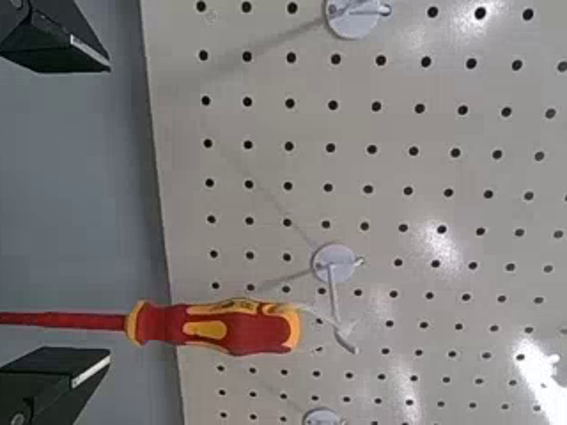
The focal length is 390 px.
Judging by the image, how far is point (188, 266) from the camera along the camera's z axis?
0.31 meters

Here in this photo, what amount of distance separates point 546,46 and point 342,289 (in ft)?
0.71

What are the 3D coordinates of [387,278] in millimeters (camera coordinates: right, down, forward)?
(82, 53, 303)

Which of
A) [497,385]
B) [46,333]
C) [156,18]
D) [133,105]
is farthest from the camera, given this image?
[46,333]

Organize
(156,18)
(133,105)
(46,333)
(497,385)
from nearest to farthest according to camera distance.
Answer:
(156,18) < (133,105) < (497,385) < (46,333)

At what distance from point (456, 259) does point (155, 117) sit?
247 millimetres

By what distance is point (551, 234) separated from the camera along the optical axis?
280 mm

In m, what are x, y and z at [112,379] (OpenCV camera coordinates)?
(-0.179, 0.177, 0.405)

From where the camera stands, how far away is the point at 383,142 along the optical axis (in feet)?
0.87

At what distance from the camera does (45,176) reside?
326 mm

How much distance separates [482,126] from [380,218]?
9.4cm

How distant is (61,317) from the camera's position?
231 millimetres

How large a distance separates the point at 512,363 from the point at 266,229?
0.803 ft

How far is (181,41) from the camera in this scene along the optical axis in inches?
9.97

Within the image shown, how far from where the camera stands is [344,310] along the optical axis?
0.32 meters

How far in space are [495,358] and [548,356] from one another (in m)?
0.04

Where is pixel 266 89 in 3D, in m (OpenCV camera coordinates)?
(-0.011, -0.083, 0.259)

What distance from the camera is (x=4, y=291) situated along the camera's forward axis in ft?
1.23

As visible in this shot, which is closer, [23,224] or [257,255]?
[257,255]

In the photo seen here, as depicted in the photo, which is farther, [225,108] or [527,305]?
[527,305]

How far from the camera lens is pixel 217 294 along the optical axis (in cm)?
32.0

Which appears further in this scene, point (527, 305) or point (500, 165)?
point (527, 305)

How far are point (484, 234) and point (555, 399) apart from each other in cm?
18.8
